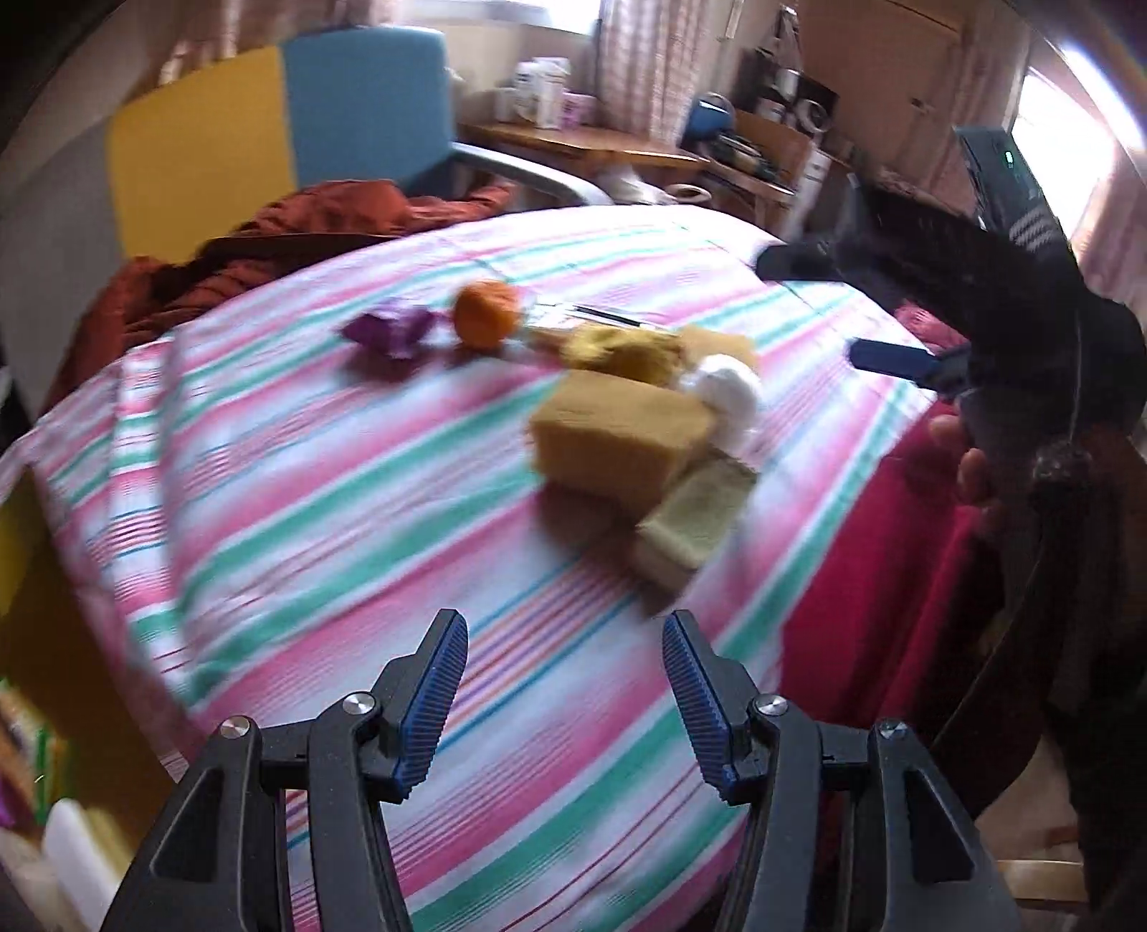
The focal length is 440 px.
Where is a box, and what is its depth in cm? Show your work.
Position in the image: (695, 520)
Edge pixels: (667, 492), (723, 544)
Size in pixels = sqrt((723 - 667)^2 + (544 - 492)^2) = 76 px
Physical size: about 3.4 cm
Distance from the camera = focal length * physical size / size in pixels = 440 * 3.4 / 76 = 19.7 cm
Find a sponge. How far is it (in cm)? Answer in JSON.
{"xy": [621, 434], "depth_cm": 18.7}
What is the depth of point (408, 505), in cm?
20.9
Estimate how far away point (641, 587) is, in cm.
19.9
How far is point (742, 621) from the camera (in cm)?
19.5
